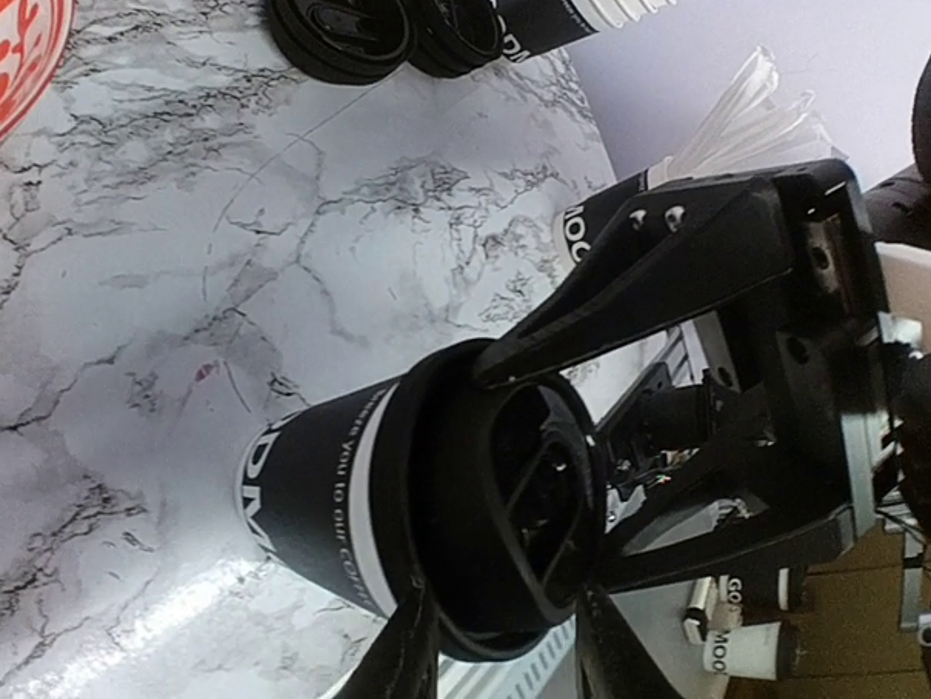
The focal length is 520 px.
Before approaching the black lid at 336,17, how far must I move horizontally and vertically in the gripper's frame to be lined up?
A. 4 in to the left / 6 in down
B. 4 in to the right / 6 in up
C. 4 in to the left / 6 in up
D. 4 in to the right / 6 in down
C
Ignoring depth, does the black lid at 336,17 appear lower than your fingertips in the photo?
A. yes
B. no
B
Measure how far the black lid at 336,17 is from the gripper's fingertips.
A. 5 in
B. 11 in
B
